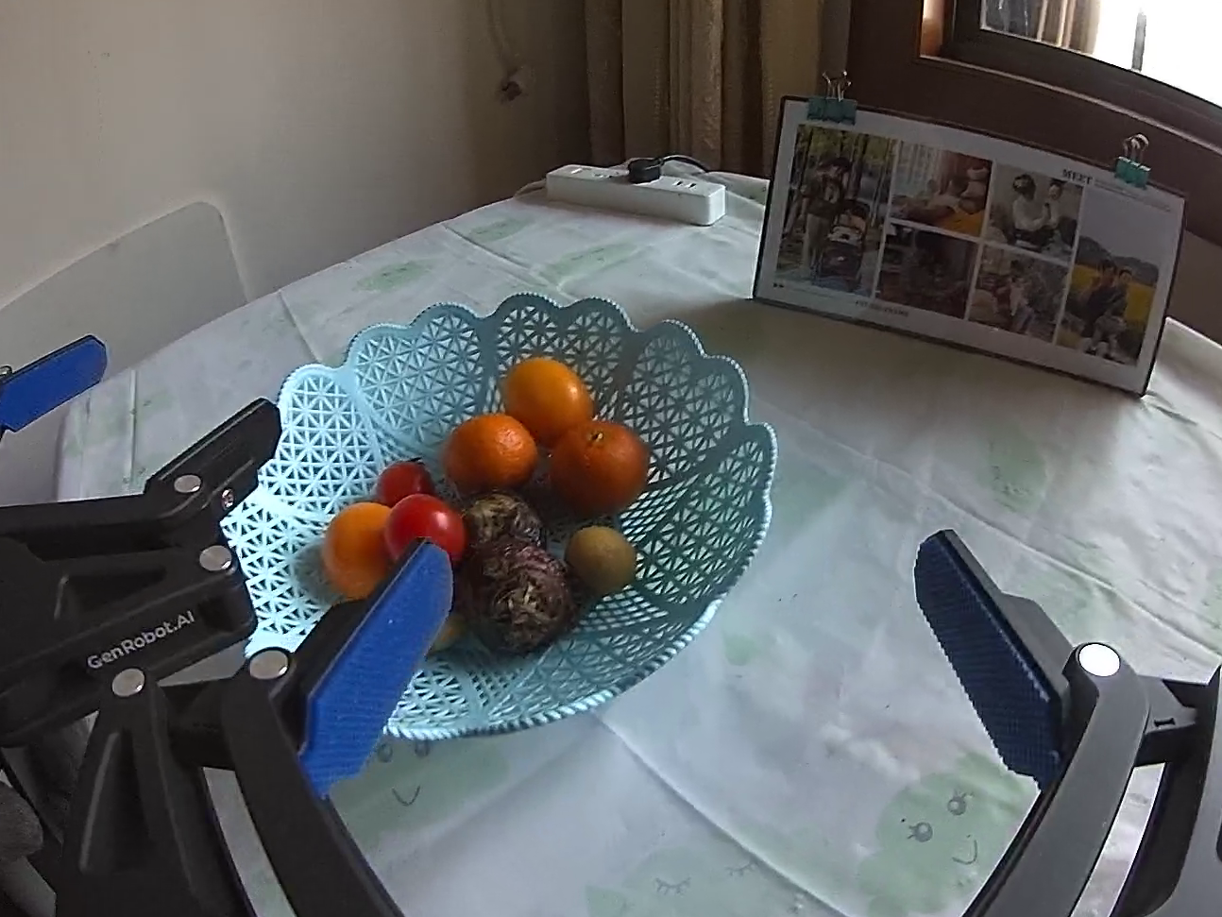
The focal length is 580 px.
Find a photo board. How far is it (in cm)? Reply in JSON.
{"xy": [973, 252], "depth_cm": 33.8}
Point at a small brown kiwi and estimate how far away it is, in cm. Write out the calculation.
Pixel: (602, 556)
Opposite edges: (588, 526), (614, 591)
Size in pixels = √((614 − 588)² + (591 − 526)²) = 70 px
True size ≈ 2.5 cm
Distance = focal length × true size / size in pixels = 580 × 2.5 / 70 = 20.7 cm
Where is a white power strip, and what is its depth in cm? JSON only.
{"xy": [637, 193], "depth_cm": 53.1}
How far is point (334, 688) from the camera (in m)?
0.062
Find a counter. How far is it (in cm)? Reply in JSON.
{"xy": [973, 507], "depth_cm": 24.2}
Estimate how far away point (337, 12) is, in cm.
54.9
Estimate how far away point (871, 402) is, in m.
0.309
